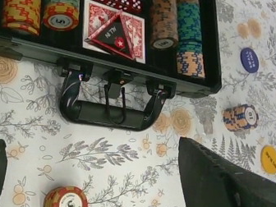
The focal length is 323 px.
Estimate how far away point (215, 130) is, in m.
0.49
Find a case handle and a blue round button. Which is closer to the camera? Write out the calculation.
Case handle: pixel (111, 108), depth: about 37.6 cm
Blue round button: pixel (248, 58), depth: about 57.4 cm
Comparison: 37.6 < 57.4
Closer to the camera: case handle
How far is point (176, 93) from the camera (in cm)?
44.0
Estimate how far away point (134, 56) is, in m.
0.40
